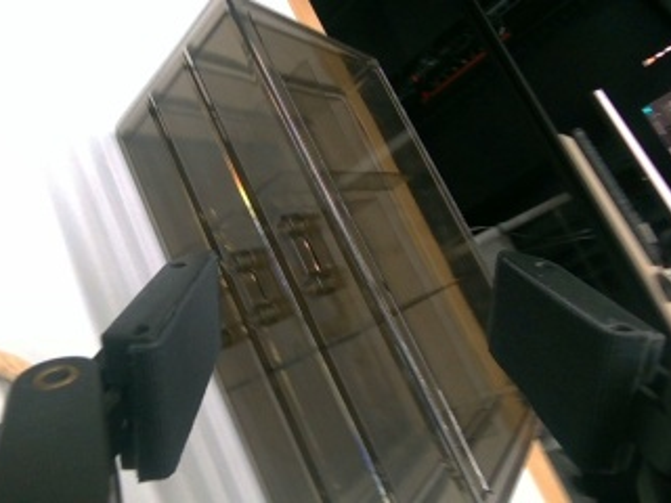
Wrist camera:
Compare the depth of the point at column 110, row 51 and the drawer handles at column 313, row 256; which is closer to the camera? The drawer handles at column 313, row 256
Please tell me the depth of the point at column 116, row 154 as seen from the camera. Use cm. 24.0 cm
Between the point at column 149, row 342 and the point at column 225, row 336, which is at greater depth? The point at column 225, row 336
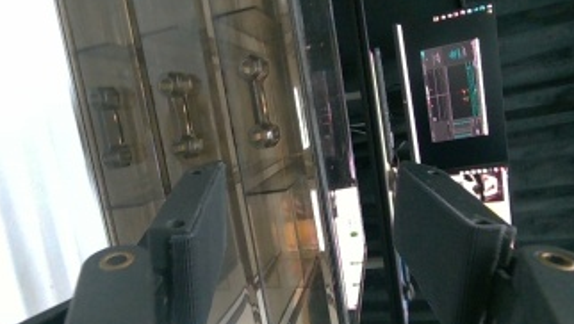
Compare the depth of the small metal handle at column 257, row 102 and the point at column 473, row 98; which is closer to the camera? The small metal handle at column 257, row 102
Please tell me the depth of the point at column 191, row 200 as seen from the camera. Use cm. 8.3 cm
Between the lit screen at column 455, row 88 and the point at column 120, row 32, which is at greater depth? The lit screen at column 455, row 88
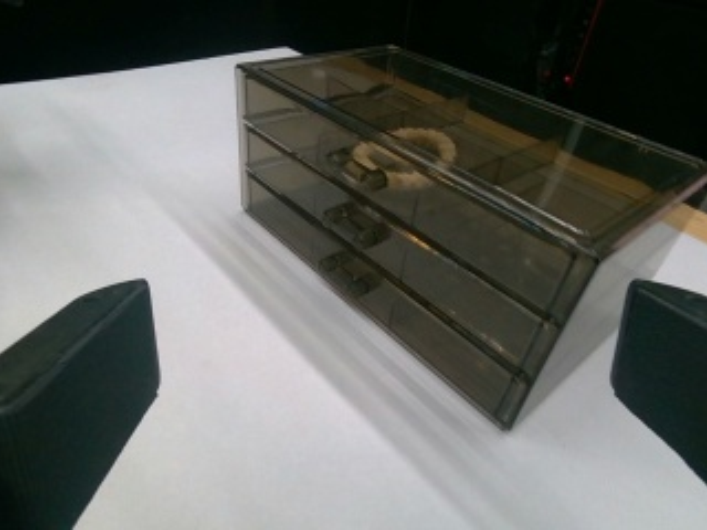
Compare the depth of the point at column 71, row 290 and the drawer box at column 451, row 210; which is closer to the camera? The drawer box at column 451, row 210
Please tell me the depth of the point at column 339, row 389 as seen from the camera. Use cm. 23.7 cm
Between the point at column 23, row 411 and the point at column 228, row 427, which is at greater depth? The point at column 228, row 427
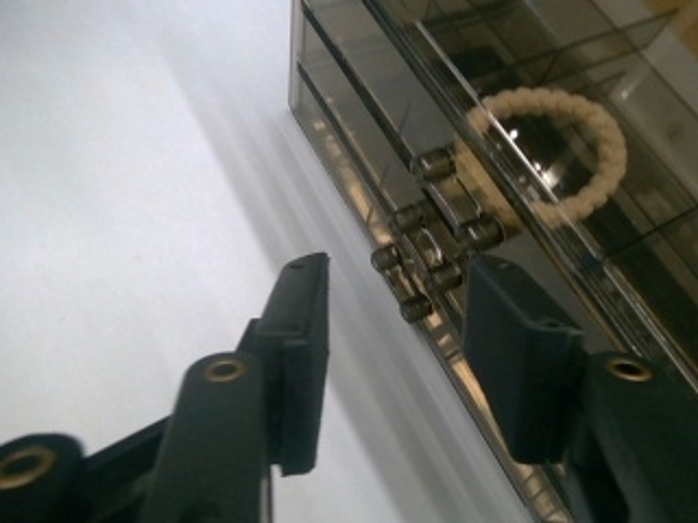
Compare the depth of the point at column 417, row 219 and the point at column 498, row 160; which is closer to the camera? The point at column 498, row 160
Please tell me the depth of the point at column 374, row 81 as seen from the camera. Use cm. 16.5 cm
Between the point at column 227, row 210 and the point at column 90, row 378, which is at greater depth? The point at column 227, row 210
